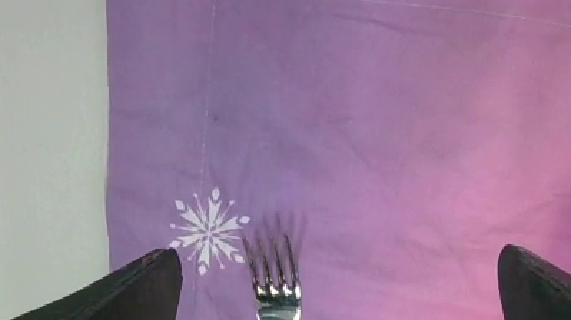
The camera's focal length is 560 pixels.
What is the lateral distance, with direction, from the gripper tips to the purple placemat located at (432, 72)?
Roughly 4.1 centimeters to the right.

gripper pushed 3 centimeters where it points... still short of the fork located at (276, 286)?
Yes.

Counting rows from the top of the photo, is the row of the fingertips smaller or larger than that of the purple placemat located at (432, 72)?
The row number is larger for the fingertips.

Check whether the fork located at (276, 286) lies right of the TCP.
No.

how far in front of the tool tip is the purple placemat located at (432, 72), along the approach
Close to 11.3 centimeters.

